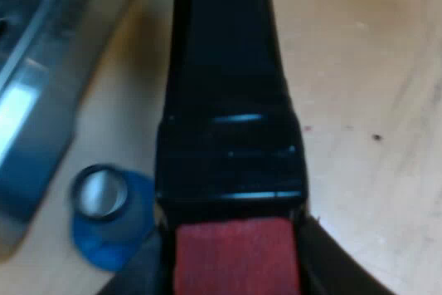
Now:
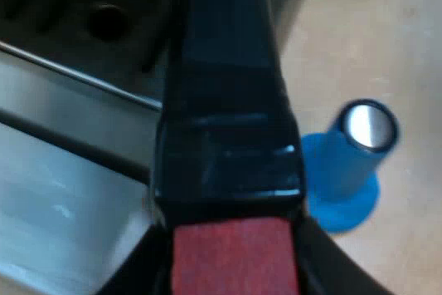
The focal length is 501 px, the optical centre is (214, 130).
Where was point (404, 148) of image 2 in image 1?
hidden
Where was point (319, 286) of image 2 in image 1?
on the gripper
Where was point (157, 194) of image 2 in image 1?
on the gripper
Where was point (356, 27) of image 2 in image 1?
hidden
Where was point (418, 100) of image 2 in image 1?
hidden
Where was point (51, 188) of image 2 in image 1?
out of view
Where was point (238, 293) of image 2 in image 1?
moved
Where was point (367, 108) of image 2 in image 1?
[99, 176]
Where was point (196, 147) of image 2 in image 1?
moved
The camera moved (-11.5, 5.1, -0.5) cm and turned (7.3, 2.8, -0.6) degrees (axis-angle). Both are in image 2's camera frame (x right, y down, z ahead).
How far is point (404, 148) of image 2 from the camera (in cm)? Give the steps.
In image 1: hidden, so can't triangulate
Depth ≈ 26.5 cm
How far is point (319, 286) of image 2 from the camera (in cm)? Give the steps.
In image 1: it moves with the camera, so can't triangulate
Depth ≈ 8.1 cm
